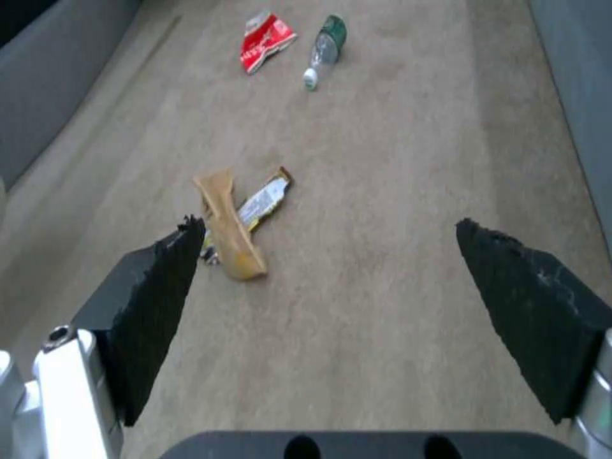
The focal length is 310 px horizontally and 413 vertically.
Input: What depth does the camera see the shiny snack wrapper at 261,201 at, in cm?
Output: Looking through the camera, the shiny snack wrapper at 261,201 is about 55.1 cm away.
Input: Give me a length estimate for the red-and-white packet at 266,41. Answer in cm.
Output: The estimated length of the red-and-white packet at 266,41 is 14.7 cm.
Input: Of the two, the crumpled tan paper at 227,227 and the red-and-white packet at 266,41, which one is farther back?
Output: Looking at the crumpled tan paper at 227,227 and the red-and-white packet at 266,41, the one further back is the red-and-white packet.
